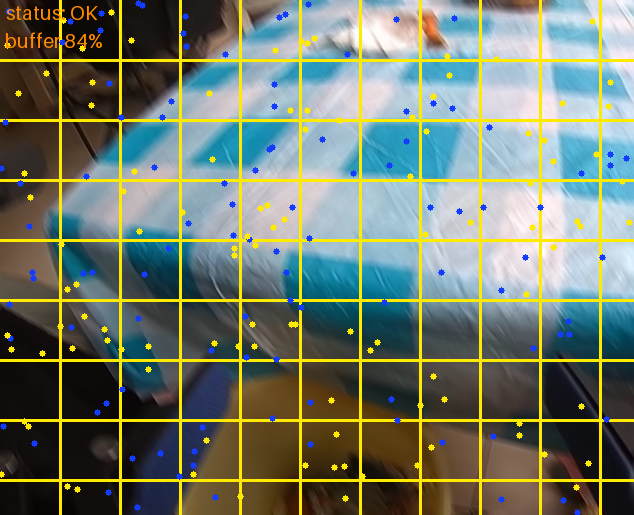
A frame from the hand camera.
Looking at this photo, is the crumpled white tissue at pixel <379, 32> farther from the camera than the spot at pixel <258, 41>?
No
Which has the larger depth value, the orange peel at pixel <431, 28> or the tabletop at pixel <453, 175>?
orange peel
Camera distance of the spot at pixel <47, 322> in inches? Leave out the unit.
16.0
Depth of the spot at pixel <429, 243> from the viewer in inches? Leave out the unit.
6.2
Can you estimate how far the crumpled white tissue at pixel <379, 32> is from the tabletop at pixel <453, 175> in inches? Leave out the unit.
8.3
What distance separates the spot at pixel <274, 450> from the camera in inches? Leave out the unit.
15.4
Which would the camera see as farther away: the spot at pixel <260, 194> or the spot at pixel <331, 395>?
spot at pixel <331, 395>
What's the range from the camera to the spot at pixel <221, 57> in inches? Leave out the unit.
15.7
